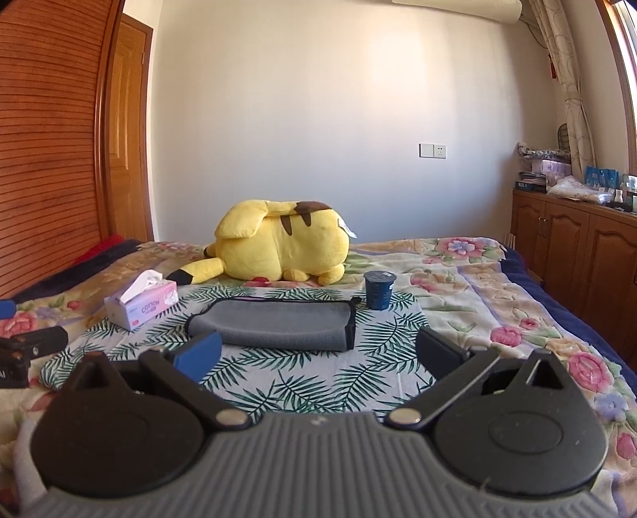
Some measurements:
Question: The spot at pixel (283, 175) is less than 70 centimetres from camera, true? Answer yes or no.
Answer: No.

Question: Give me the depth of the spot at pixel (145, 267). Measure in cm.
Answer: Roughly 83.3 centimetres.

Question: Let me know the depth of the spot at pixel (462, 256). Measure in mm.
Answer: Maybe 931 millimetres.

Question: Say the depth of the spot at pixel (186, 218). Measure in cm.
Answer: Looks like 191.8 centimetres.

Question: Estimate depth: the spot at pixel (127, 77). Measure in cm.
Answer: Estimated at 138.0 centimetres.

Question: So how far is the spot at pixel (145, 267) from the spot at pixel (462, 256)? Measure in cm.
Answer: 105.6 centimetres or so.

